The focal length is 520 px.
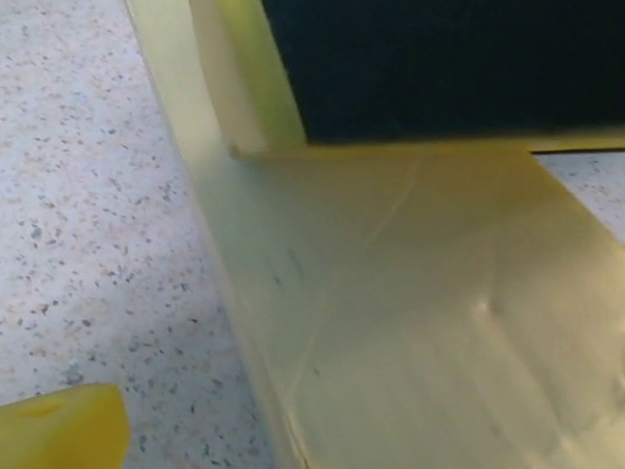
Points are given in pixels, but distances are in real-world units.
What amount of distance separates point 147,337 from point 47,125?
0.14 meters

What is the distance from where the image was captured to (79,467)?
0.270ft

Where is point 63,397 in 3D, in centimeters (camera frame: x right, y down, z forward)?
(-4.0, 2.7, 8.7)

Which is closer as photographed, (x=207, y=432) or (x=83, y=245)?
(x=207, y=432)

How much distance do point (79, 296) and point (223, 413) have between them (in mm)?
76

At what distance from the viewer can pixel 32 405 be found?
8.5 cm

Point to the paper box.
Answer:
(449, 304)

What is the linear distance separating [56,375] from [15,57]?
20.9 centimetres

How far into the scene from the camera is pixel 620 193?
205 millimetres

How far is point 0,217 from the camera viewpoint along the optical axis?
0.750 feet

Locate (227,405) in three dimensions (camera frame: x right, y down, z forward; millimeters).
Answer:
(-27, 55, 169)

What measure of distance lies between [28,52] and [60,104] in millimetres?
60

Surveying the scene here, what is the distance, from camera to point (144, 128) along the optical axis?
0.838 ft

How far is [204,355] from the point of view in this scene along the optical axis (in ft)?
0.59

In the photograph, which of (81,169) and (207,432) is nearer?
(207,432)

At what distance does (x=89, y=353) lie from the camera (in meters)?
0.19

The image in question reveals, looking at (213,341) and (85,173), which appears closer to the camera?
(213,341)

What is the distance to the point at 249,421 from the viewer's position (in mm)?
166
